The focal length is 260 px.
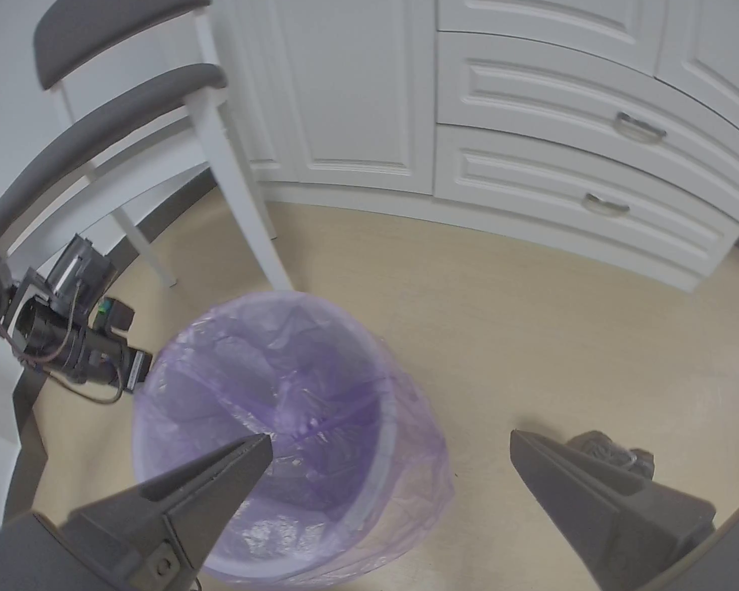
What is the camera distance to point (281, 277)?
0.367 metres

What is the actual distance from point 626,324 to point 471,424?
1.417 ft

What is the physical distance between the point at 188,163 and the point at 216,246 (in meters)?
0.600

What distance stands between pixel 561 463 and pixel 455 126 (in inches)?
23.11

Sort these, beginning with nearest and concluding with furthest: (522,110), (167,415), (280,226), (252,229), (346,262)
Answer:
(167,415)
(252,229)
(522,110)
(346,262)
(280,226)

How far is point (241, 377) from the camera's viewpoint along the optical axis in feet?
0.826

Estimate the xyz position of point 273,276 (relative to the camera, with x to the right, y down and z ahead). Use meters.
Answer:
(-0.135, -0.028, 0.357)

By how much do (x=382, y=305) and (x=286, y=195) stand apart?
548mm

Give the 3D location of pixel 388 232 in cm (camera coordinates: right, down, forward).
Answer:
(4.9, -16.7, 67.9)

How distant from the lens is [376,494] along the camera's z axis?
127mm

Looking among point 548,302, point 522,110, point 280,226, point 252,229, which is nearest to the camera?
point 252,229

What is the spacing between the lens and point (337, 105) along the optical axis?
52.5 centimetres

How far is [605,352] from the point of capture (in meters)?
0.387

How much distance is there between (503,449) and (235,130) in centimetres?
78.9

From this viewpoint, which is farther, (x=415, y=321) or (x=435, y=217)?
(x=435, y=217)

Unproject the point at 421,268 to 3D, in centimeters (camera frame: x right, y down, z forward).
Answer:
(11.8, -6.1, 58.1)

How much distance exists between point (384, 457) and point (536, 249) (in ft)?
2.116

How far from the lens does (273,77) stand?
51.1 cm

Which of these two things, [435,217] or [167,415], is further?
[435,217]

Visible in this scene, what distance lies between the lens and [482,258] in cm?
58.2

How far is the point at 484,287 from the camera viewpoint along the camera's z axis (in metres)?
0.525

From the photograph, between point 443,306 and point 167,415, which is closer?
point 167,415

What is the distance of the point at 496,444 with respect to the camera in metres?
0.331
